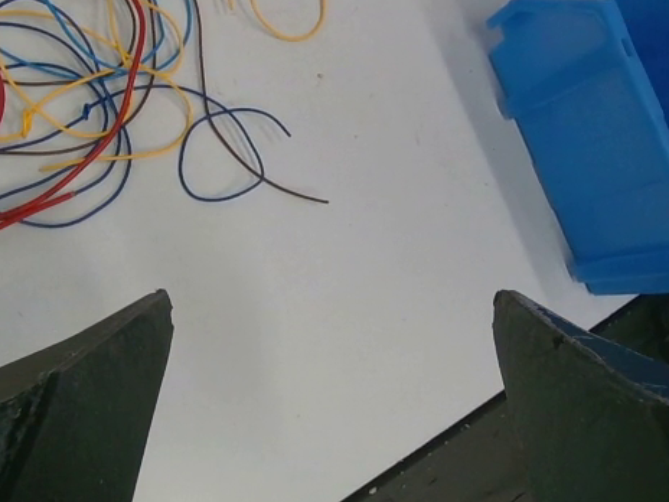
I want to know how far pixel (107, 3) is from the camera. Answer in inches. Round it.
13 in.
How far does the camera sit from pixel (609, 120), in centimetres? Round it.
Its depth is about 36 cm.
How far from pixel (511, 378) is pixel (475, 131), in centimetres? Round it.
31 cm or so.
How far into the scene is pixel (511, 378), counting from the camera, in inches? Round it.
It's 5 in away.
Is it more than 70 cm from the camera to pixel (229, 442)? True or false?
False
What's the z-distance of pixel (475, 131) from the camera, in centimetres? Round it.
Approximately 42 cm.
